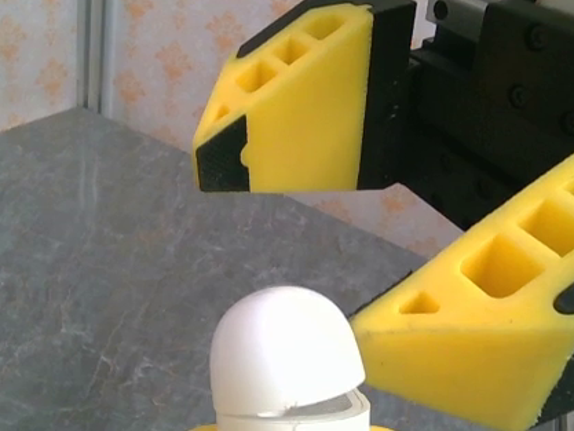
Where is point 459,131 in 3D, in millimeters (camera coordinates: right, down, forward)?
(52, -25, 166)

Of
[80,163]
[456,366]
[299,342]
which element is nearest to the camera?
[299,342]

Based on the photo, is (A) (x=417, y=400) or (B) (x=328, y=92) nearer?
(A) (x=417, y=400)

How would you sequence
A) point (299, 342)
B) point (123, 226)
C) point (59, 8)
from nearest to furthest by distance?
point (299, 342), point (123, 226), point (59, 8)

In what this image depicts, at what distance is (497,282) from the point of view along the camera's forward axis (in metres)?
0.098

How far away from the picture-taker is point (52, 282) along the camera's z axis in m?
0.479

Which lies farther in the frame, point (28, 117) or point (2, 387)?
point (28, 117)

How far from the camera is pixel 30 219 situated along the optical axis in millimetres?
550

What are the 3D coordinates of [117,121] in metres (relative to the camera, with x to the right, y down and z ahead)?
(-0.264, -0.145, 0.857)

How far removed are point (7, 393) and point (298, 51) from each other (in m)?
0.346

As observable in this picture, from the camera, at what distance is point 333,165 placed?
0.169 metres

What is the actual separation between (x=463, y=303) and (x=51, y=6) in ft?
2.553

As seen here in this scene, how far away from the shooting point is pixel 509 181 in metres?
0.155

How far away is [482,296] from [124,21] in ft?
2.611

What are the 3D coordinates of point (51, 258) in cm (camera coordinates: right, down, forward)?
(-22.2, 4.1, 50.7)

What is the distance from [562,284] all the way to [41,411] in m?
0.377

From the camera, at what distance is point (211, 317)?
1.609 feet

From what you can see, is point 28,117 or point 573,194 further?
point 28,117

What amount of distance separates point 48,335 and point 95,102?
0.494 meters

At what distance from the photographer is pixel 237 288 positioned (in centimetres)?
53.4

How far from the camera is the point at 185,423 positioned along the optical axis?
38.8 centimetres

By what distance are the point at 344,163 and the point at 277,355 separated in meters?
0.112

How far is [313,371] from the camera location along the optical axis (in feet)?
0.220
